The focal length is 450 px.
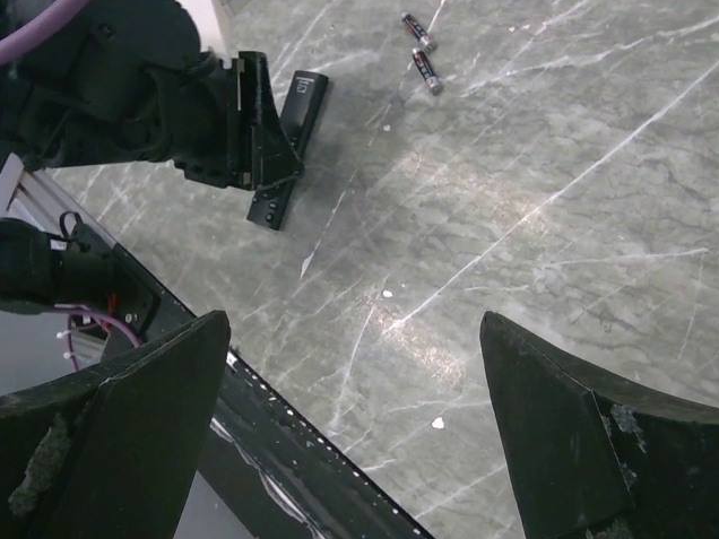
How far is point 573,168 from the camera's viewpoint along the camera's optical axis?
0.304 m

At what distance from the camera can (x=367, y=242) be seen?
379mm

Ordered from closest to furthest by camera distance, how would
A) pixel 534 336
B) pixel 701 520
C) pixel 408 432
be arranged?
pixel 701 520
pixel 534 336
pixel 408 432

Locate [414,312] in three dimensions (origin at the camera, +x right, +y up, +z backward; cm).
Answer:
(4.3, -3.4, -35.1)

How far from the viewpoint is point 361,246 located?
381mm

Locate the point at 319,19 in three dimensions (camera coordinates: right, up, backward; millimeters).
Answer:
(-39, 245, -433)

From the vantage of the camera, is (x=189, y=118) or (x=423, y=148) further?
(x=423, y=148)

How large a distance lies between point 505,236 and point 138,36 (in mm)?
255

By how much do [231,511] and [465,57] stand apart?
45.1cm

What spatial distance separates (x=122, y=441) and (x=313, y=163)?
35.5 cm

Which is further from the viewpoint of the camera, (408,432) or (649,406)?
(408,432)

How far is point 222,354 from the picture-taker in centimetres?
14.4

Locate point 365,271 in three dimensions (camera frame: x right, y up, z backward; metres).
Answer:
(0.005, -0.002, -0.377)

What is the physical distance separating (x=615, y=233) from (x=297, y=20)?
0.362 metres

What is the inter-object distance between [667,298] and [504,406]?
21.0 cm

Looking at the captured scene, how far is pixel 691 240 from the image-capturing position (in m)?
0.266

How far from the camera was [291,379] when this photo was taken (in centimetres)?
40.4

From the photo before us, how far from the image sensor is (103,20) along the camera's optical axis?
0.202m

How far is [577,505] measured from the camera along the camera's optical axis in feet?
0.261

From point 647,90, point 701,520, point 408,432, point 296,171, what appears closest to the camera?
point 701,520

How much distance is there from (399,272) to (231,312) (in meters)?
0.188

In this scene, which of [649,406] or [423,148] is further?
[423,148]

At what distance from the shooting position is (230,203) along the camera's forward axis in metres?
0.465
